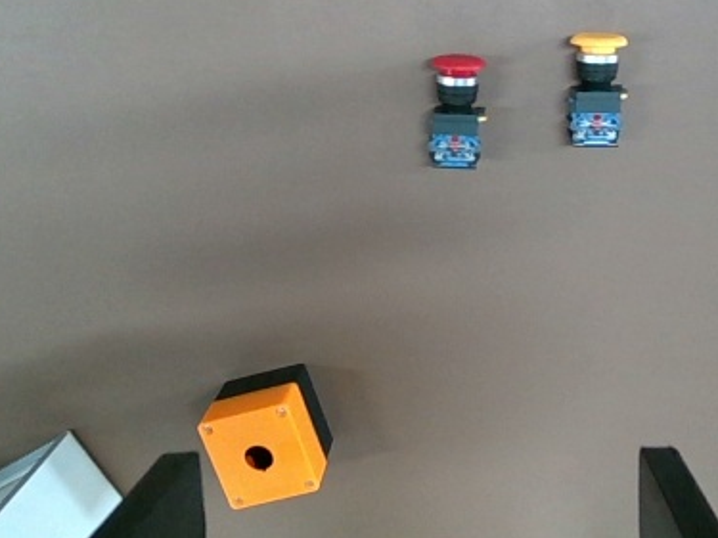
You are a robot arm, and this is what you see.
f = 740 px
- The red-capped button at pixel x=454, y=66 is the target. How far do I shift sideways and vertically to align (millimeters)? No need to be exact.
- About 4 millimetres right and 106 millimetres up.
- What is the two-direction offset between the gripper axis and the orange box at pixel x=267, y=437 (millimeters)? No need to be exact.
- It's 137 millimetres left and 167 millimetres down.
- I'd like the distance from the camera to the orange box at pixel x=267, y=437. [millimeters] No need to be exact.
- 551 millimetres from the camera.
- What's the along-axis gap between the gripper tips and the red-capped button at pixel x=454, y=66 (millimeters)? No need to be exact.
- 360 millimetres.
